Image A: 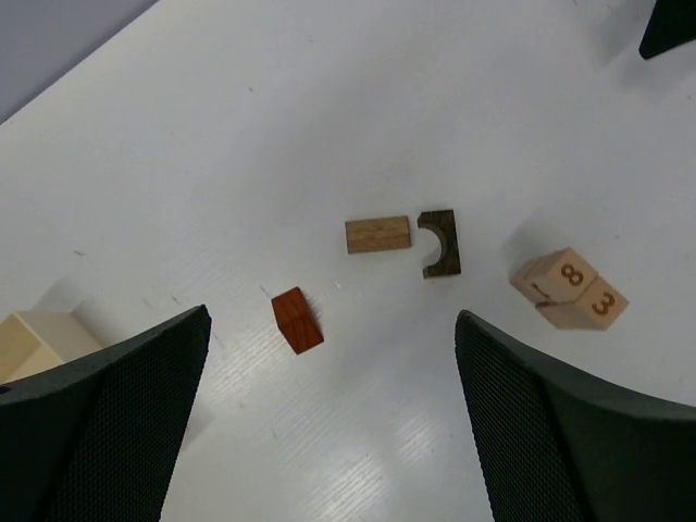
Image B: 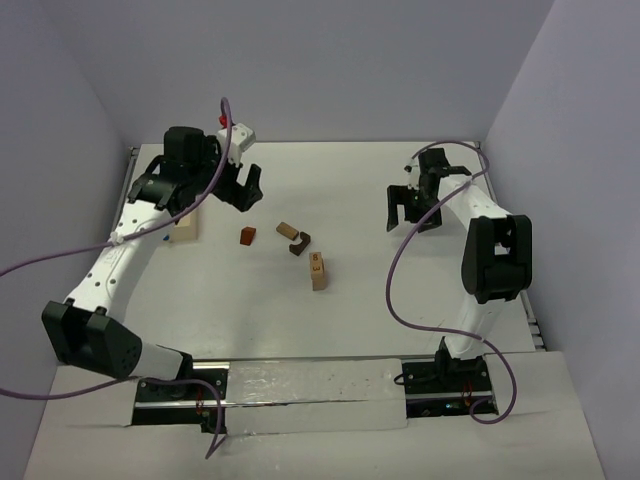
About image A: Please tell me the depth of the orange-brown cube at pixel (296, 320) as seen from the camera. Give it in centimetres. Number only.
38.0

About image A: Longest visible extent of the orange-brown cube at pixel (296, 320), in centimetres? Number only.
5.8

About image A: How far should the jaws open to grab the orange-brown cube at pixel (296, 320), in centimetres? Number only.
3.3

